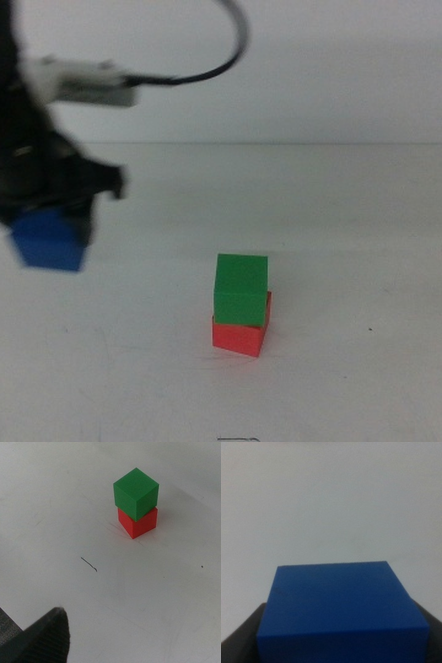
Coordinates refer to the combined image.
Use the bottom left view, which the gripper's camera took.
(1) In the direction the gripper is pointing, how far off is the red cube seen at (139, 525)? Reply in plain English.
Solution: Along the gripper's pointing direction, the red cube seen at (139, 525) lies ahead of the fingertips by 13.6 inches.
